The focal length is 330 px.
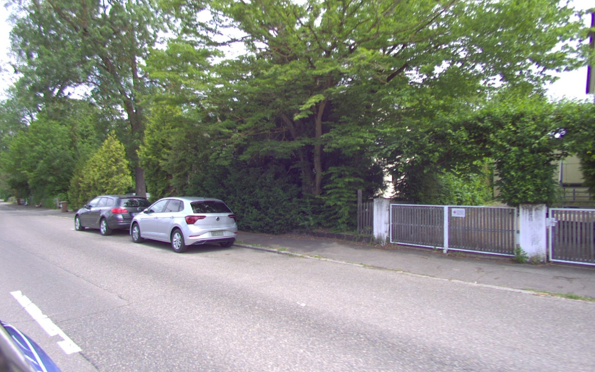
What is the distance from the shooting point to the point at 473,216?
25.5 feet

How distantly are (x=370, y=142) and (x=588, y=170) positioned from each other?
557cm

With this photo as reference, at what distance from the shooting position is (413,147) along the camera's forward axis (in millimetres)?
8328

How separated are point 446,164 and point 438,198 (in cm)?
428

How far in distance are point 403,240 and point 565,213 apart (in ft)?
11.6

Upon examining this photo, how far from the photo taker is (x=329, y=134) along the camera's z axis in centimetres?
1170

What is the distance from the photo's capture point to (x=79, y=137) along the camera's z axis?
38038 mm

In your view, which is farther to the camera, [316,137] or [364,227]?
[316,137]

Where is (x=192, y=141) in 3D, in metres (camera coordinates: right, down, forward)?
(-5.01, -2.06, 15.76)

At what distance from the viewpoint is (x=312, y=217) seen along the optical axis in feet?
34.4

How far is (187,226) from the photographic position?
835 cm

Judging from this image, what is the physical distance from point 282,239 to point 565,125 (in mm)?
7556

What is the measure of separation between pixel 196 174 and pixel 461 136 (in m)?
11.2

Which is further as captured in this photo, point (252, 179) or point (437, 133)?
point (252, 179)

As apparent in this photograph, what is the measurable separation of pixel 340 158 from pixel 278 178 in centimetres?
245

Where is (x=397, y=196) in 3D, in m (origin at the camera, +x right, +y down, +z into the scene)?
(3.51, 0.35, 11.57)

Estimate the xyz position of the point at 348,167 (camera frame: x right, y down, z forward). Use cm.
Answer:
(191, -68, 1234)

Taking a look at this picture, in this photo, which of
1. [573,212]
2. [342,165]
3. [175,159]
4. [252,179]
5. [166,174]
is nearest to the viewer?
[573,212]

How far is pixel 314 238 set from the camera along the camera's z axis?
10.5 m

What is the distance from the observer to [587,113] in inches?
247

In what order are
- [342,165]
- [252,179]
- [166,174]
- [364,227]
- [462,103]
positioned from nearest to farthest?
1. [462,103]
2. [364,227]
3. [342,165]
4. [252,179]
5. [166,174]

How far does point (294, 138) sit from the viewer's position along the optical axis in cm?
1215
